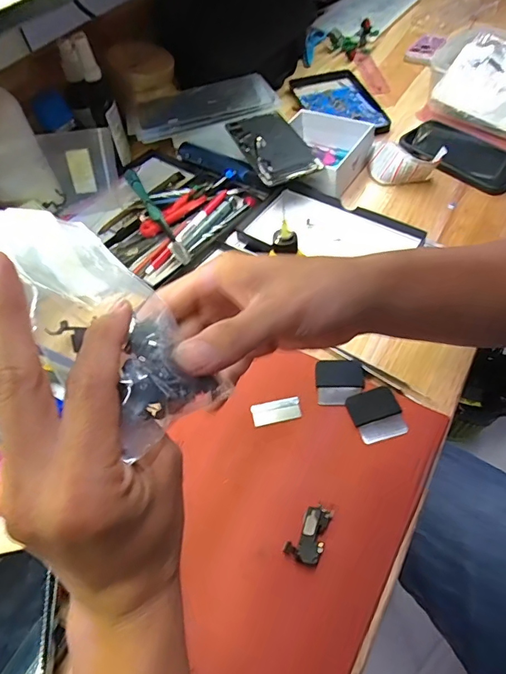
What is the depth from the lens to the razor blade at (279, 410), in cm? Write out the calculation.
Edges: (251, 416), (300, 406)
Physical size parallel to the image plane ~ 4.1 cm
Apparent size = sqrt((300 - 251)**2 + (416 - 406)**2) = 50 px
Focal length ~ 440 px
Depth = focal length * physical size / apparent size = 440 * 4.1 / 50 = 36.1 cm
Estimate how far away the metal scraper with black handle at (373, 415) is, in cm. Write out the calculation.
Edges: (367, 390), (385, 440)
Physical size parallel to the image plane ~ 4.3 cm
Apparent size = sqrt((385 - 367)**2 + (440 - 390)**2) = 53 px
Depth = focal length * physical size / apparent size = 440 * 4.3 / 53 = 35.7 cm
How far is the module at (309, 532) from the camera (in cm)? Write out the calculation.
Edges: (329, 510), (296, 562)
Physical size parallel to the image plane ~ 4.2 cm
Apparent size = sqrt((329 - 296)**2 + (562 - 510)**2) = 62 px
Depth = focal length * physical size / apparent size = 440 * 4.2 / 62 = 29.8 cm
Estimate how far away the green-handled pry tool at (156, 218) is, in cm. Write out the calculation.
Edges: (126, 170), (187, 264)
Physical size parallel to the image plane ~ 12.8 cm
Apparent size = sqrt((187 - 126)**2 + (264 - 170)**2) = 112 px
Depth = focal length * physical size / apparent size = 440 * 12.8 / 112 = 50.3 cm
